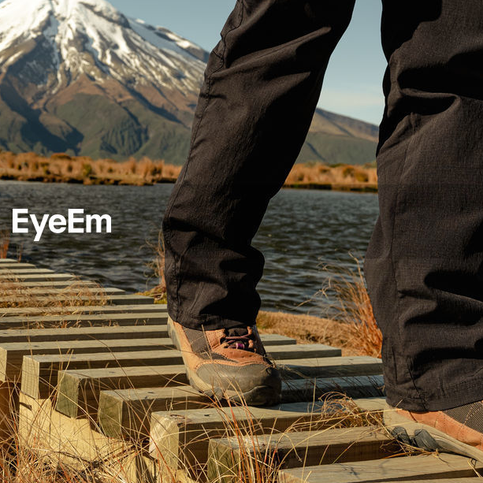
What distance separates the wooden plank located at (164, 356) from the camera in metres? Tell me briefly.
It's about 1.93 m away.
